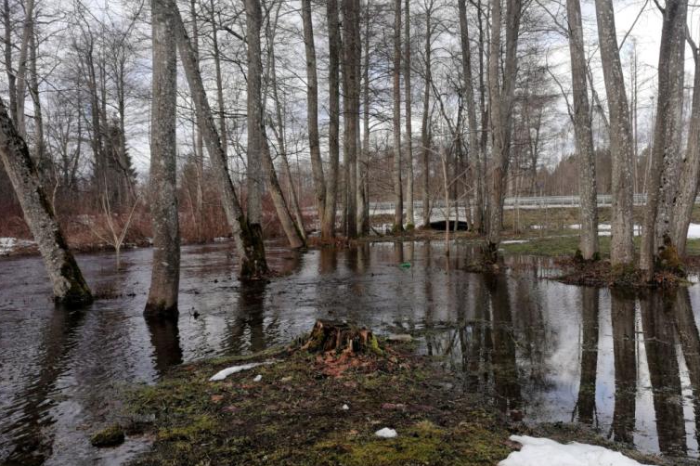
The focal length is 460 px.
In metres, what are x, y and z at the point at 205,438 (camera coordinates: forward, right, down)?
(3.13, -0.96, 1.37)

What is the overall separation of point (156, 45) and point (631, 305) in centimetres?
832

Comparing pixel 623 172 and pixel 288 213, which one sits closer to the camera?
pixel 623 172

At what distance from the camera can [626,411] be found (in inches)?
139

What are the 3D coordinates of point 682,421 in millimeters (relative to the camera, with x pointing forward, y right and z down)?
(3307, 2443, 1386)

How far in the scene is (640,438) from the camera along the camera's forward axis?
307 cm

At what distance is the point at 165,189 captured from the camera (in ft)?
22.4

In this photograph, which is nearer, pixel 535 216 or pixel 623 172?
pixel 623 172

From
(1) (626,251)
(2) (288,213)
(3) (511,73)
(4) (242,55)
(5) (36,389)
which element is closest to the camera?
(5) (36,389)

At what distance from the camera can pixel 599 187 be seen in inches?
1912

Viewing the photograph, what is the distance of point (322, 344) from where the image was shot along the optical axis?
4.87m

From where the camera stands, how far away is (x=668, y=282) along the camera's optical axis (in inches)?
339

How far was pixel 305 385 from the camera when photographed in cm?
402

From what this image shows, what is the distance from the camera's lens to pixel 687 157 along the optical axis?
35.6ft

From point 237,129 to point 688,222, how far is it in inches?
520

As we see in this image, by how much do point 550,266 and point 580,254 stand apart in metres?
0.78

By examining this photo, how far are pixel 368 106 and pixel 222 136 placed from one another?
7344 millimetres

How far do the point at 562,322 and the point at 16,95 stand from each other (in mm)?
20563

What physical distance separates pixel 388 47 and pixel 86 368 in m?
19.8

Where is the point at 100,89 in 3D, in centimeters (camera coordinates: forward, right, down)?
(2965, -1558, -899)

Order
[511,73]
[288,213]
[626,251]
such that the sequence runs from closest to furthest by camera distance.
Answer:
[626,251], [511,73], [288,213]

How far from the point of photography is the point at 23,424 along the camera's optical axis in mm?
3698

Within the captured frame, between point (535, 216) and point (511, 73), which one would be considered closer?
point (511, 73)
